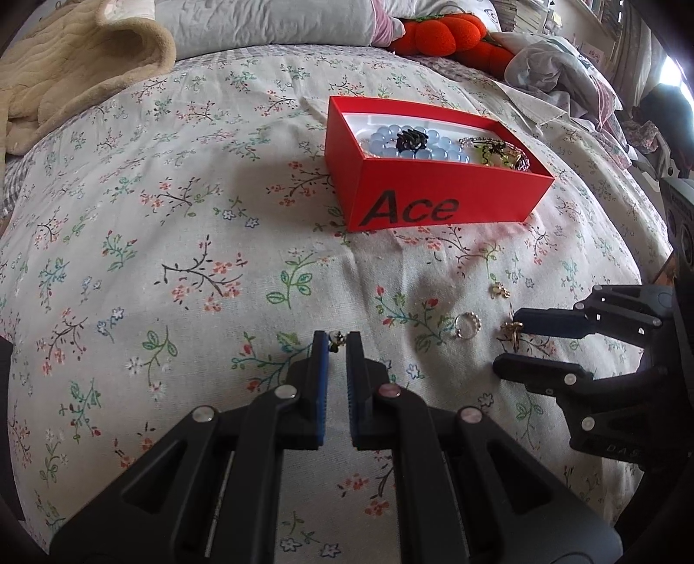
[request] Is it the spot at pixel (449, 63) or the spot at pixel (479, 277) that's farther from the camera?
[reply] spot at pixel (449, 63)
[request] what depth is the spot at pixel (142, 122) at
(in centimetres) Number only.
[reply] 26.9
[request] By how much does the camera's distance to the spot at pixel (357, 247) exceed its distance to the spot at pixel (334, 437), in centimetres? Number only.
[reply] 6.0
